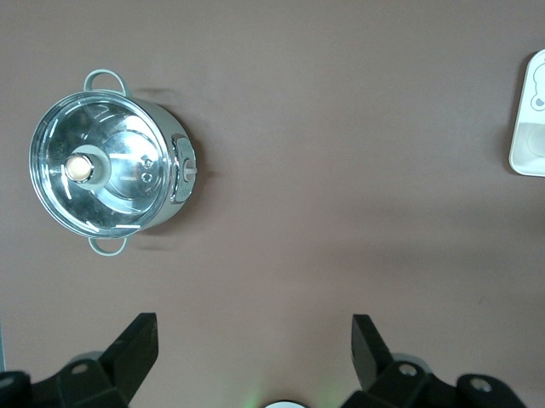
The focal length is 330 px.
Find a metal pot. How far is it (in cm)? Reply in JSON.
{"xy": [120, 178], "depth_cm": 61.7}
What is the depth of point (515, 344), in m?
0.661
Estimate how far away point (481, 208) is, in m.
0.628
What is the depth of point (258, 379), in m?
0.716
